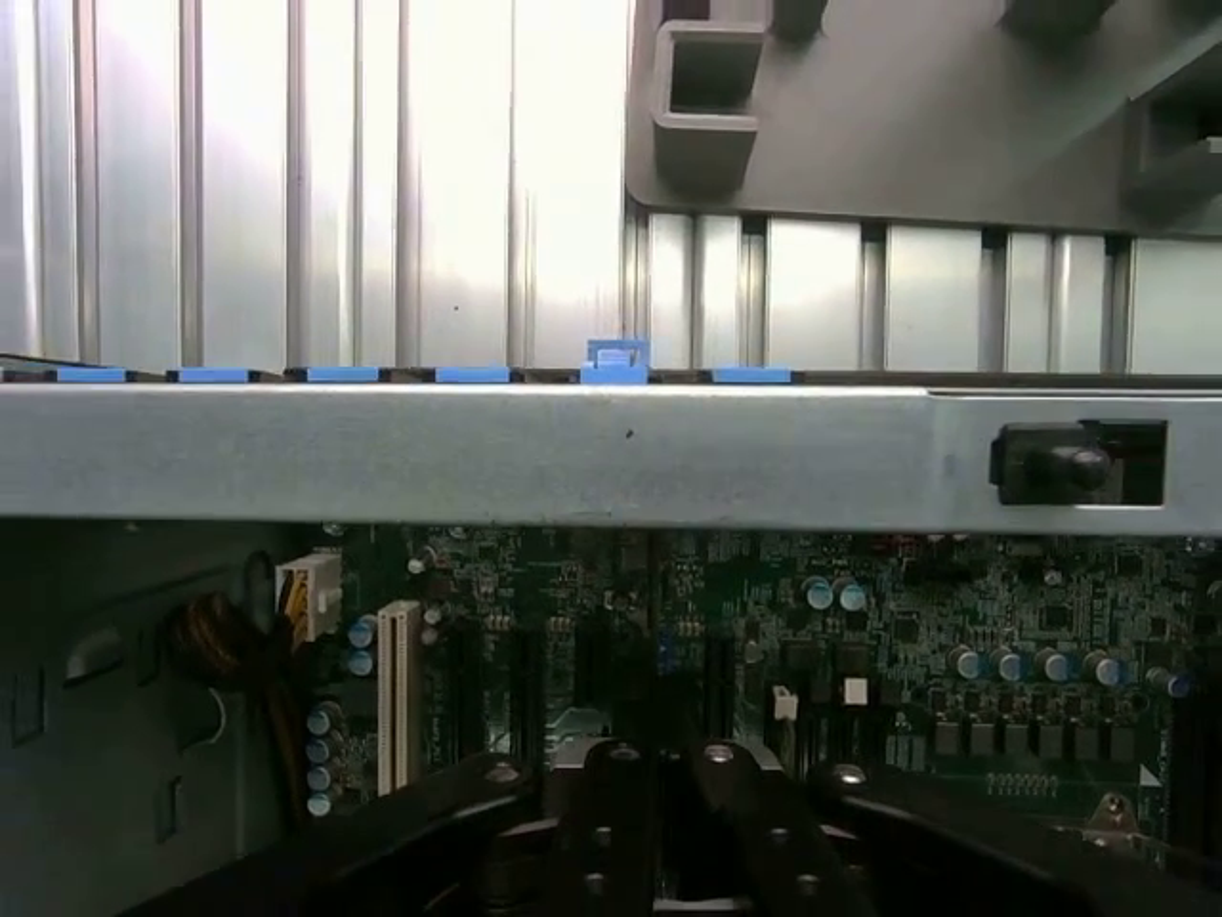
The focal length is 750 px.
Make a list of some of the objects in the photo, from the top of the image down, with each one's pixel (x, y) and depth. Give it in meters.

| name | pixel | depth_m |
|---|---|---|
| gray plastic tray | [1053, 115] | 0.239 |
| green circuit board | [1039, 677] | 0.230 |

